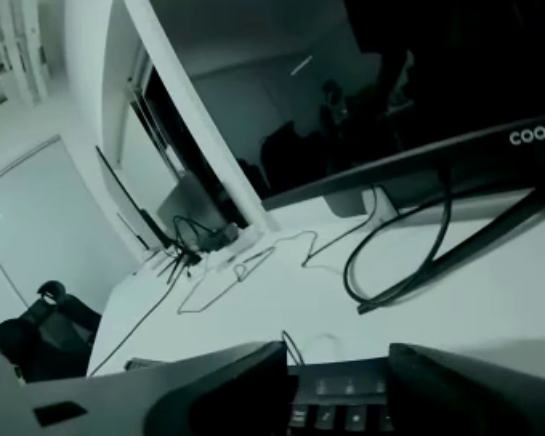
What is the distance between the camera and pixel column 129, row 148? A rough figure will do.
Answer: 1962 mm.
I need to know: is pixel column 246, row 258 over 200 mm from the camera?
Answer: Yes.
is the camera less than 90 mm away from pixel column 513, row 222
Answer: No.
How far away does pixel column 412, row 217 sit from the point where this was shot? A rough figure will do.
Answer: 287 mm.
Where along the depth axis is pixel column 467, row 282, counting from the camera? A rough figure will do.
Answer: 155 mm.
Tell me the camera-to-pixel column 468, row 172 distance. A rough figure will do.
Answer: 199 mm.
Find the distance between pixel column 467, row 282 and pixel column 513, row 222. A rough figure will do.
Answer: 72 mm.
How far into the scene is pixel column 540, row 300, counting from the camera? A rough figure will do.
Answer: 96 mm.
